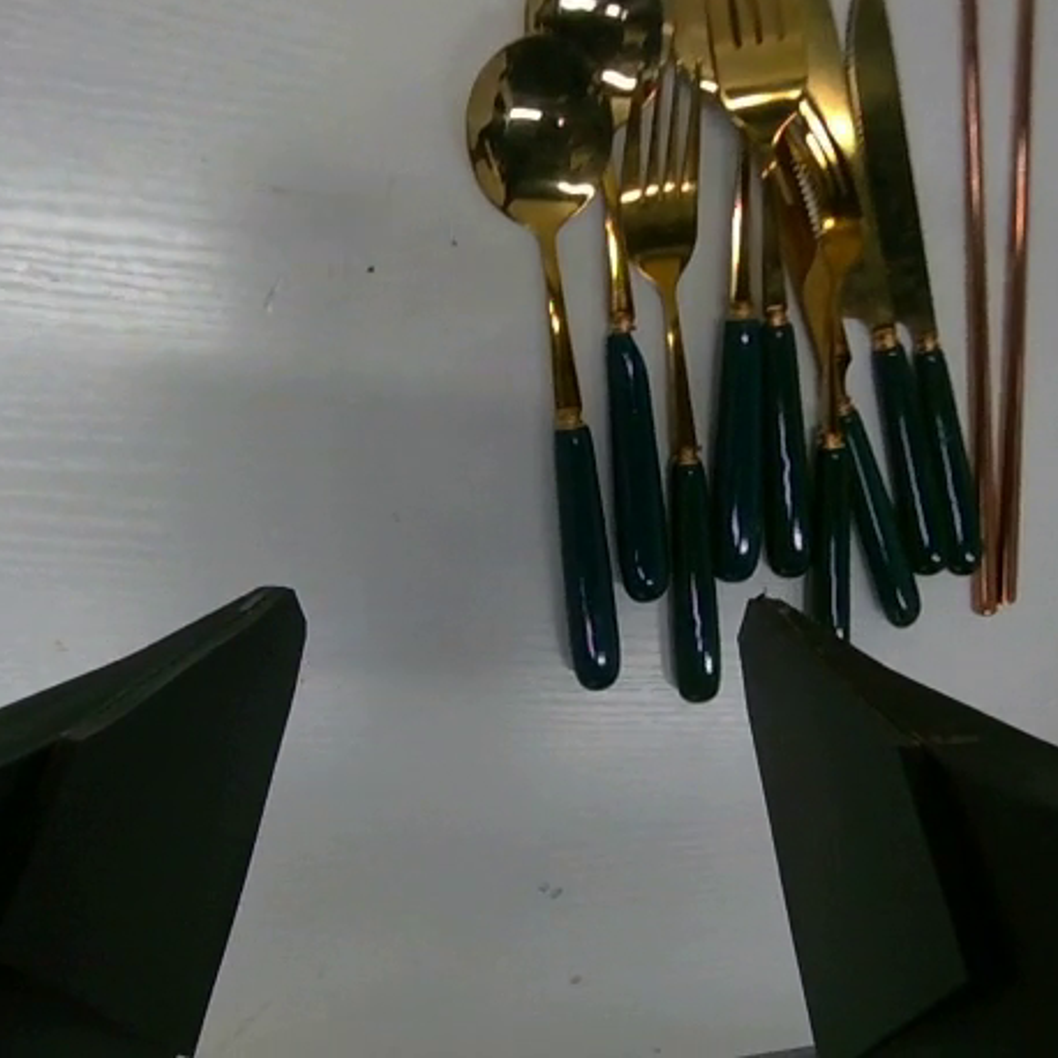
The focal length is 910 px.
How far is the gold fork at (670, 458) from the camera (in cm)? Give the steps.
Physical span ~ 18.0 cm
Edge pixels: (658, 91), (679, 692)
Span in pixels = sqrt((679 - 658)**2 + (692 - 91)**2) = 601 px
Distance from the camera = focal length * physical span / span in pixels = 910 * 18.0 / 601 = 27.3 cm
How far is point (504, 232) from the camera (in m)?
0.25
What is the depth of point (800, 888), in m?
0.12
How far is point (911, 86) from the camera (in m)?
0.27
